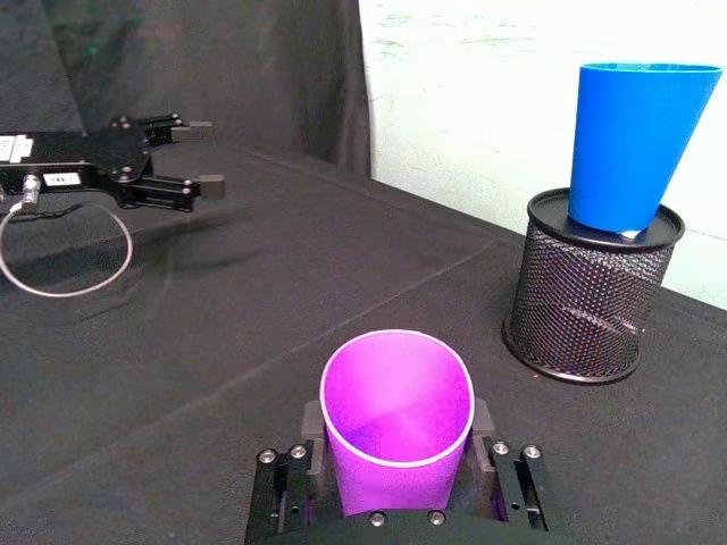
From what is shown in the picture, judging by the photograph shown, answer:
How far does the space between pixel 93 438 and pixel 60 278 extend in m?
0.209

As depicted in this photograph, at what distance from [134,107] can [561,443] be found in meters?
0.772

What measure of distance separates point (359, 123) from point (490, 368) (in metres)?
0.784

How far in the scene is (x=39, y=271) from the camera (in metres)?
0.406

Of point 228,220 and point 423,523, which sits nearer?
point 423,523

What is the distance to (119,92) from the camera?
703 millimetres

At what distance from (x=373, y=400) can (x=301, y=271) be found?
0.240 meters

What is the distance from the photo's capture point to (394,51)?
0.877 metres

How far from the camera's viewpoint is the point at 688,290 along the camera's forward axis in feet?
1.951

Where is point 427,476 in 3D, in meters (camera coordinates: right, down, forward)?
(0.020, 0.062, 0.136)

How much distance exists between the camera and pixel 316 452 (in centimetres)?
14.3

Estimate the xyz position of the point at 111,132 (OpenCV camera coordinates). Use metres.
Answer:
(-0.195, -0.110, 0.346)

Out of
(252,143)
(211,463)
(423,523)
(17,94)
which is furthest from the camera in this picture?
(252,143)

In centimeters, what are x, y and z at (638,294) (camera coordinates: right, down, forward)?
(15.2, 1.2, 24.4)

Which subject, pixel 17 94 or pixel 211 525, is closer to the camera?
pixel 211 525

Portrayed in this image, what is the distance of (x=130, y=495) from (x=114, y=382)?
90mm

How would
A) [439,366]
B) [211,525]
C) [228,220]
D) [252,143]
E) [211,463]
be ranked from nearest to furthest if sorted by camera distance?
[439,366] < [211,525] < [211,463] < [228,220] < [252,143]

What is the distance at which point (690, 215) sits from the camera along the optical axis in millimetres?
564

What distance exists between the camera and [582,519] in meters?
0.202

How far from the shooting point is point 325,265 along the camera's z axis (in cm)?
41.4

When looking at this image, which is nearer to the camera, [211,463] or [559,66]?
[211,463]

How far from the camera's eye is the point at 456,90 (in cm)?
79.1

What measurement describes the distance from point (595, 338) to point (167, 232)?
41.7cm
